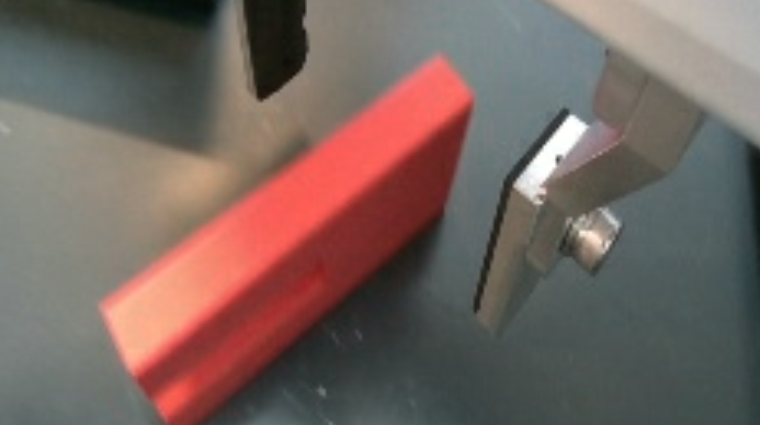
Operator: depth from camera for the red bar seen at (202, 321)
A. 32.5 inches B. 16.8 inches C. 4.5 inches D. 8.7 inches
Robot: C. 4.5 inches
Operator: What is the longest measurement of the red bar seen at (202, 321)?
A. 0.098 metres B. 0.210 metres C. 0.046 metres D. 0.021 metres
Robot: A. 0.098 metres
